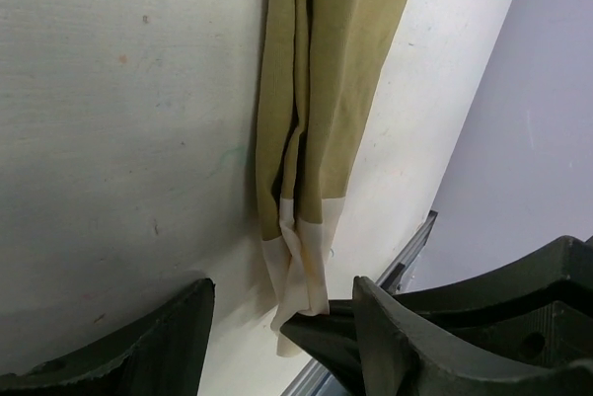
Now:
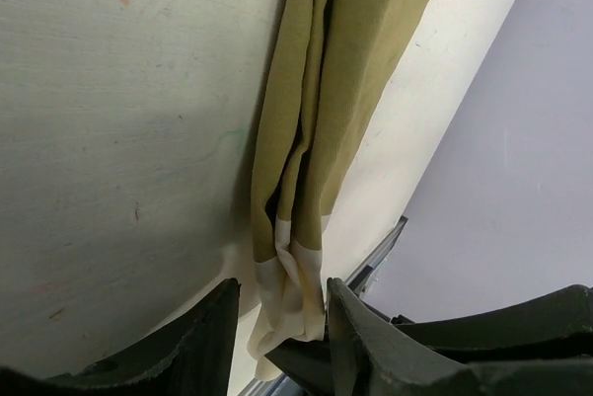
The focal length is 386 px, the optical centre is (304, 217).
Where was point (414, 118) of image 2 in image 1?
[425, 113]
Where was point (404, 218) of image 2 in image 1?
[433, 213]
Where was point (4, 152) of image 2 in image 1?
[44, 190]
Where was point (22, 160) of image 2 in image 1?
[58, 194]
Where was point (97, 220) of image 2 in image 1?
[123, 237]
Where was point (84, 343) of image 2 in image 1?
hidden
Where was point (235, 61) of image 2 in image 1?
[225, 90]
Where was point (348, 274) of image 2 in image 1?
[380, 273]
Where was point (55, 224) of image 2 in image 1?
[89, 243]
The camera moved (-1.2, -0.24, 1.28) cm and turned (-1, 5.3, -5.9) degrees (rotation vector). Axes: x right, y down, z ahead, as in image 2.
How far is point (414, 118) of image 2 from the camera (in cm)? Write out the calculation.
In image 1: (425, 113)
Lens distortion: small
With the camera's turn undone = (425, 113) rotated by (1, -5.3, 5.9) degrees = (397, 119)
Parallax in x = 397 - 414 = -17 px
Pixels from centre = 397 - 304 = 93 px
Depth = (focal length × move right - pixels from centre × move ahead) / parallax = (386 × (-1.2) - 93 × 1.28) / (-17) = (-463.2 - 119.04) / (-17) = -582.24 / (-17) = 34.2 cm
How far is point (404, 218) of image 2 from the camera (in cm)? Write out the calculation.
In image 1: (433, 213)
Lens distortion: small
With the camera's turn undone = (433, 213) rotated by (1, -5.3, 5.9) degrees = (395, 218)
Parallax in x = 395 - 404 = -9 px, too small to triangulate
Depth by eye ≈ 69.3 cm
